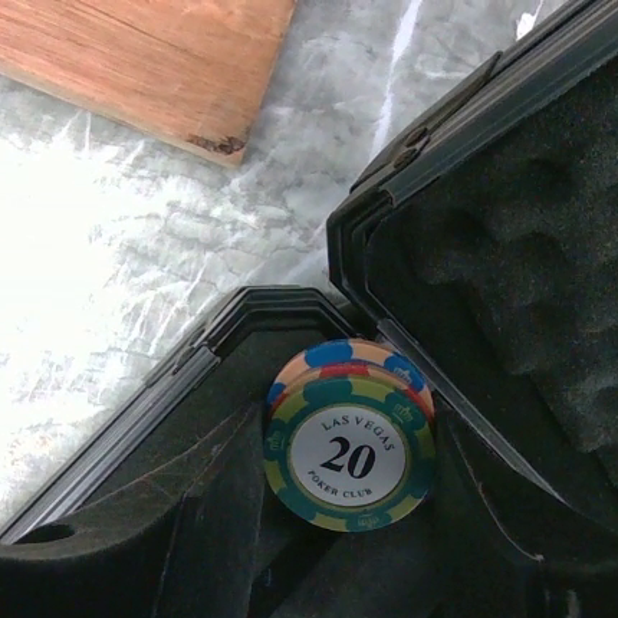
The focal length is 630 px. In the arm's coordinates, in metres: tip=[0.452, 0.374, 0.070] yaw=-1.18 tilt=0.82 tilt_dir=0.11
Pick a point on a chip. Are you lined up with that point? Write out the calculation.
Chip: pixel (347, 434)
Where the gripper would land if it went straight down: (349, 420)
Offset right in the picture ≈ -0.004 m
Offset up in the picture ≈ -0.001 m
Picture right, in the arm's axes = (cos(yaw), sin(yaw)) = (cos(-1.18), sin(-1.18)) = (0.381, -0.925)
Picture up, in the arm's axes = (-sin(yaw), cos(yaw)) = (0.925, 0.381)
Move = offset right * picture right + offset up * picture up = -0.004 * (0.381, -0.925) + (-0.001) * (0.925, 0.381) = (-0.002, 0.003) m
New position = tip + move = (0.452, 0.374) + (-0.002, 0.003) = (0.450, 0.377) m
Length of the move = sqrt((-0.002)^2 + 0.003^2) = 0.004 m
Lined up (within 0.02 m)? 0.004 < 0.02, so yes
